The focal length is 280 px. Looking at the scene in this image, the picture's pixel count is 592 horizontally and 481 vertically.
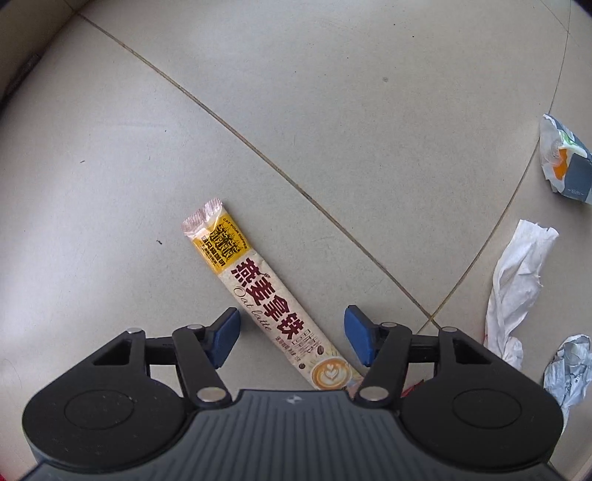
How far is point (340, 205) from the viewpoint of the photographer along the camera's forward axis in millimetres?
173

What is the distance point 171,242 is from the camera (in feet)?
0.539

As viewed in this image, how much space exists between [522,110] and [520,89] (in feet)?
0.090

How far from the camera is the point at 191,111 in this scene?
16.3 cm

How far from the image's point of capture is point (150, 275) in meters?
0.163

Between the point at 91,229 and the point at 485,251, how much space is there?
0.282m

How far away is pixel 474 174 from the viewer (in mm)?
181

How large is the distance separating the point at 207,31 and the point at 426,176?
0.195 metres

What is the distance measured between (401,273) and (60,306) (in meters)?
0.248

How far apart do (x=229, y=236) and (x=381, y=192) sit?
9.7 centimetres

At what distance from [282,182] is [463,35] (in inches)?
9.18

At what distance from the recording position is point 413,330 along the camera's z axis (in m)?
0.178

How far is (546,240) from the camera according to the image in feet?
0.512

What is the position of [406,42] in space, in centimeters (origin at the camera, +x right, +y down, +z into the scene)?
(8.5, -16.9, 17.5)

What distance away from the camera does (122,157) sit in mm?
160

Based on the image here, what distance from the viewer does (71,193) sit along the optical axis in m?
0.156

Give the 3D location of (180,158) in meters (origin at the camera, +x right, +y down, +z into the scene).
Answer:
(-0.076, -0.059, 0.163)

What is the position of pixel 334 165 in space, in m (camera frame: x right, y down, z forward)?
(0.021, -0.053, 0.172)
